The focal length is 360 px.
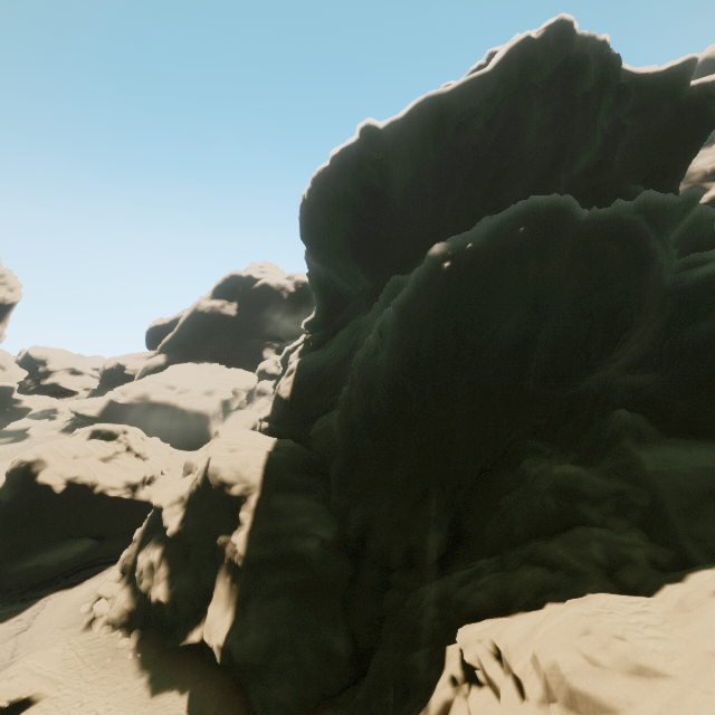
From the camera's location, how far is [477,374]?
2123 centimetres

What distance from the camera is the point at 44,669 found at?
73.8ft

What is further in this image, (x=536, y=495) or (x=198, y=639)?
(x=198, y=639)

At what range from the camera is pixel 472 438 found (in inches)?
859

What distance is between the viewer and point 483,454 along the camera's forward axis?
22.7m

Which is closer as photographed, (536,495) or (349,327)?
(536,495)

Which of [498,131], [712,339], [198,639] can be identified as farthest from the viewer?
[498,131]

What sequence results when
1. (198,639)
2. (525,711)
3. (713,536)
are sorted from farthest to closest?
(198,639) > (713,536) > (525,711)

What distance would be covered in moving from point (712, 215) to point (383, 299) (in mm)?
27320

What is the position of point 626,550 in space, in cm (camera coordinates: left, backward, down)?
(-867, -1154, 622)

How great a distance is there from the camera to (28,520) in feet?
112

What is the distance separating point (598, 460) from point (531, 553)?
22.2ft

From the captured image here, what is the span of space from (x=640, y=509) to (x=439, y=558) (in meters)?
11.3

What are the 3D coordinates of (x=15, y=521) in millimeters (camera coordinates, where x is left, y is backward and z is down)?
(32117, -33531, 15351)

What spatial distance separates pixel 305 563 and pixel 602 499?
17953 millimetres

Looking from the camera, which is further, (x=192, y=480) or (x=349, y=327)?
(x=349, y=327)

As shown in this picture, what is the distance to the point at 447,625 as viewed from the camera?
1271 centimetres

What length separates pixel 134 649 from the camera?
23.8 meters

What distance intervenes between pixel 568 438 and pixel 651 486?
725 centimetres

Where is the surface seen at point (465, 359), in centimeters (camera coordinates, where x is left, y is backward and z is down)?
(-631, -2092, 10)

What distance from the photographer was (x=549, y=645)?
823 centimetres

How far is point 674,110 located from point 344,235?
127 ft

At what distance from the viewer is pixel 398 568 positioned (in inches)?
838
